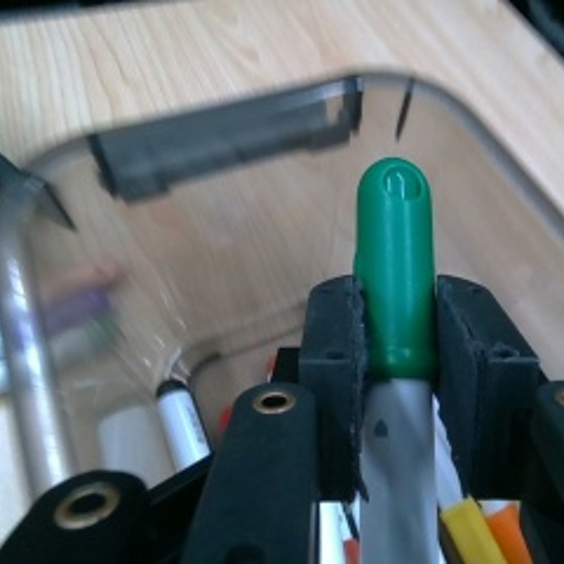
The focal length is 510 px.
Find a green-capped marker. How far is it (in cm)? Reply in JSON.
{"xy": [395, 266], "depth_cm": 11.5}
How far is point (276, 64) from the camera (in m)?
0.38
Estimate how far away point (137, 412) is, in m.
0.24
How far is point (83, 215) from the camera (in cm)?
17.0
